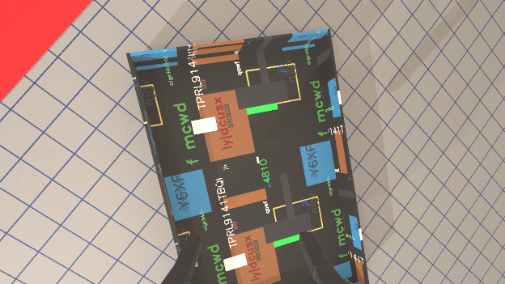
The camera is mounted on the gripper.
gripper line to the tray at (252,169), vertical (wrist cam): up by 3 cm
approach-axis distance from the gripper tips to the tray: 6 cm
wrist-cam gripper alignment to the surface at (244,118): left by 0 cm, up by 7 cm
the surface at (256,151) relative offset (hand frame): right by 1 cm, up by 5 cm, forward by 6 cm
